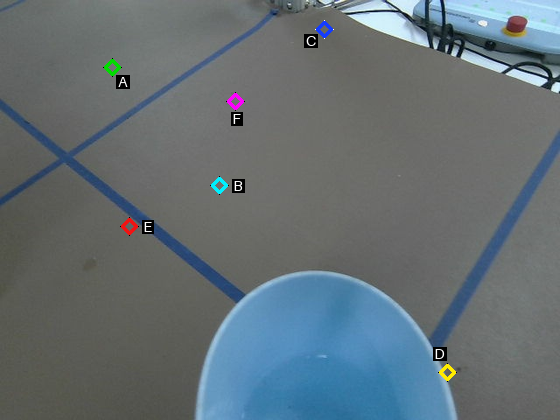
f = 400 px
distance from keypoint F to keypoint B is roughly 13.0 centimetres
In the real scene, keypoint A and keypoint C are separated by 28.9 centimetres, point to point.
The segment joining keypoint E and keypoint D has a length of 28.8 centimetres.
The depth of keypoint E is 37.2 centimetres.
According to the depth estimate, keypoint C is 55.1 centimetres from the camera.
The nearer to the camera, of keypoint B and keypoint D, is keypoint D.
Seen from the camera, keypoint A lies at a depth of 53.5 centimetres.
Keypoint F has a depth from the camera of 47.2 centimetres.
